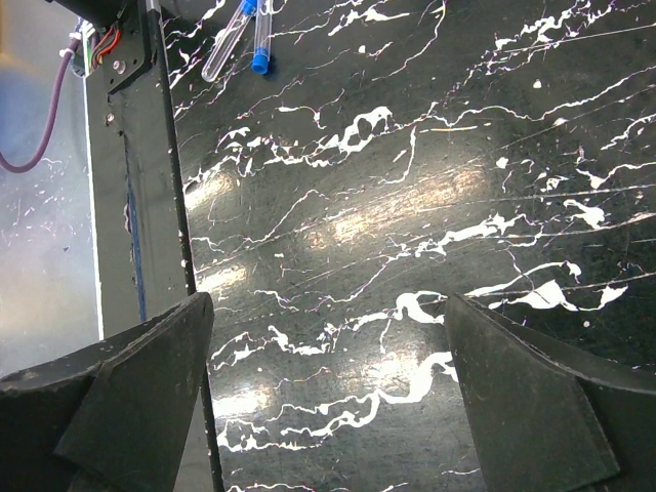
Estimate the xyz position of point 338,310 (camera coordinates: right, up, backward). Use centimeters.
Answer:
(0.5, -4.1, -27.5)

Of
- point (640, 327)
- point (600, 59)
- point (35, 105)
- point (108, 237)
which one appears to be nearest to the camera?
point (640, 327)

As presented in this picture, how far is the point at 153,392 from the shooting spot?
0.328ft

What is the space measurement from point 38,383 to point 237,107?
0.316 metres

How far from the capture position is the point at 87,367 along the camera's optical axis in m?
0.081

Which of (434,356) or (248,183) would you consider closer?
(434,356)

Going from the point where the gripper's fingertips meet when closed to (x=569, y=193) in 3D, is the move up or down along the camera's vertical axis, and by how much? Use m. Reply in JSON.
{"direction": "up", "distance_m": 0.050}

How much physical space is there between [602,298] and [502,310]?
0.158 feet

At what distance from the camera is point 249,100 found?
34.2cm

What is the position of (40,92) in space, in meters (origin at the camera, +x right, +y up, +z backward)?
(-0.390, 0.211, -0.530)

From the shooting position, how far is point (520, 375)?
3.54 inches

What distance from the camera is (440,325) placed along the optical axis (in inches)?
9.46

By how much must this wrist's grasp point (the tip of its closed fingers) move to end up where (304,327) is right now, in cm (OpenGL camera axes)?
(-1.8, -3.5, -13.7)

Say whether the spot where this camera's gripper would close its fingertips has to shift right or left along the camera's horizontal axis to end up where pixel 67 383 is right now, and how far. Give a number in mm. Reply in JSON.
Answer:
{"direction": "left", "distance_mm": 45}

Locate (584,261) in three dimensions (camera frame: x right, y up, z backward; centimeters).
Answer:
(13.2, -0.6, -20.8)

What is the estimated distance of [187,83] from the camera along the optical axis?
38.6 cm

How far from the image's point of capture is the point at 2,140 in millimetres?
568

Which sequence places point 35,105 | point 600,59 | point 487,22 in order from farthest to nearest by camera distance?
point 35,105, point 487,22, point 600,59

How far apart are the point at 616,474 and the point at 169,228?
0.364m

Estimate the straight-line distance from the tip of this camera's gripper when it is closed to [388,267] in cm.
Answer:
11.8

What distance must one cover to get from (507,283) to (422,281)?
49 mm

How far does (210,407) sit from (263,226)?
15.1 centimetres

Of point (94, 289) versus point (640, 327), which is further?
point (94, 289)

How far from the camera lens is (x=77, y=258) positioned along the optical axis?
17.03 inches

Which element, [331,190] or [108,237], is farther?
[108,237]

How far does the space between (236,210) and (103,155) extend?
0.685 feet

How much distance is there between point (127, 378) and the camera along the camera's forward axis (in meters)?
0.088
